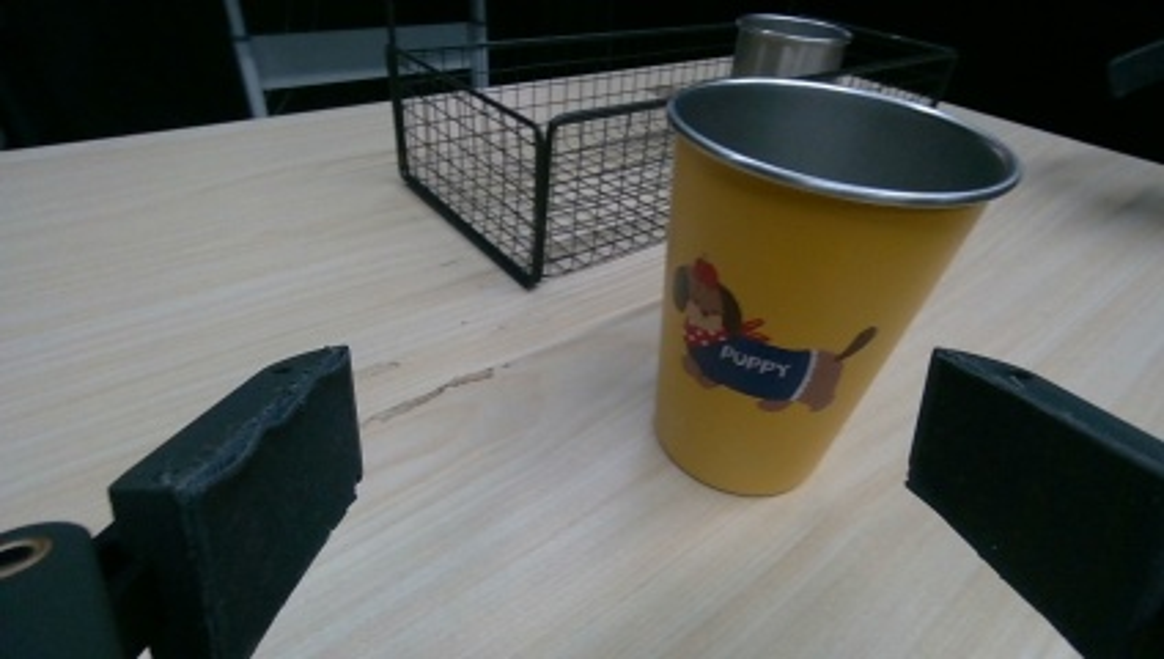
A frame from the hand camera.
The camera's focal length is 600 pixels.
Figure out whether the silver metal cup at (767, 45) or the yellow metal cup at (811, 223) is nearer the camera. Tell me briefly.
Looks like the yellow metal cup.
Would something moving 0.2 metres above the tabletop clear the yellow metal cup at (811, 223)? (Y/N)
Y.
